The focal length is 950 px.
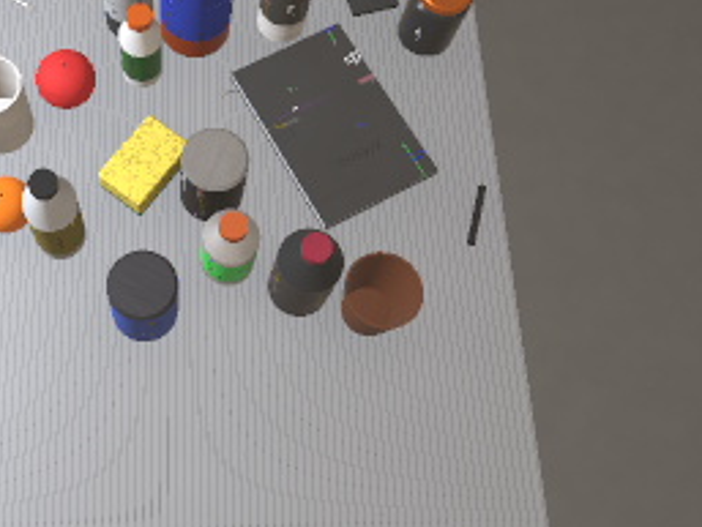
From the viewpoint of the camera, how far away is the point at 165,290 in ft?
3.116

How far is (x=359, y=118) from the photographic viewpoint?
45.09 inches

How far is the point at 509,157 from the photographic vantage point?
2.201 m

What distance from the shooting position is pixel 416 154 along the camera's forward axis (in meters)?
1.145

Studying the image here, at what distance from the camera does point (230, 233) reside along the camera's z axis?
3.166ft

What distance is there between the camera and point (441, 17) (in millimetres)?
1113

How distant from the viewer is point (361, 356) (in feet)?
3.548
